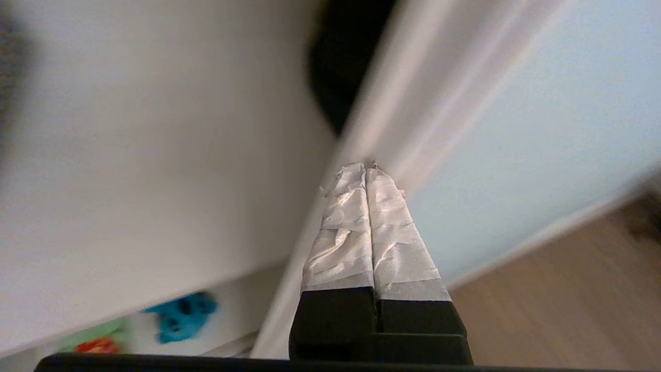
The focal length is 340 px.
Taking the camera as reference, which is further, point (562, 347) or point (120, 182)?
point (562, 347)

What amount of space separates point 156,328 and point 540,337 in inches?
45.77

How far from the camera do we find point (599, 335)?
1134 millimetres

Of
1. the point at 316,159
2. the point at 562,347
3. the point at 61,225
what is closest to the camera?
the point at 61,225

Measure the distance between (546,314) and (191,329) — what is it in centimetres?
115.3

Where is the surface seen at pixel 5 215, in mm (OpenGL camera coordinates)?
(-413, -32, -421)

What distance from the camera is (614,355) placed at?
109.6cm

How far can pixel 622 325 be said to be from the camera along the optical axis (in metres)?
1.15

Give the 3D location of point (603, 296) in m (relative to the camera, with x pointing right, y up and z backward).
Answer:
(0.993, -0.387, -1.208)

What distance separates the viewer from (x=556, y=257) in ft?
4.29

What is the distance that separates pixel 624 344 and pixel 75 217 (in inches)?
61.76

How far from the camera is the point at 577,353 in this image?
1.09m

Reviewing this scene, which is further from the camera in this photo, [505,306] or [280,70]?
[505,306]

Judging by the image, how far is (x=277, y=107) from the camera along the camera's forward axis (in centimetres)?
72.6

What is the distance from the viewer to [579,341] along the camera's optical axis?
1.12 m

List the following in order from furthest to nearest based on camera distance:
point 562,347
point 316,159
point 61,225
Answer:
1. point 562,347
2. point 316,159
3. point 61,225

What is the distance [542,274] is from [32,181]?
1.49 meters

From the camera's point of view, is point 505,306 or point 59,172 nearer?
point 59,172

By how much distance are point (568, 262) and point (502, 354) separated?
20.87 inches

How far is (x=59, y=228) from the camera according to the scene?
446 mm

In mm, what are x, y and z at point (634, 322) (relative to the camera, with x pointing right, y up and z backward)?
(1049, -455, -1148)

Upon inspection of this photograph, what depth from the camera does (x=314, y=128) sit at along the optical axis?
0.72 m

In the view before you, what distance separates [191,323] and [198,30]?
653 mm
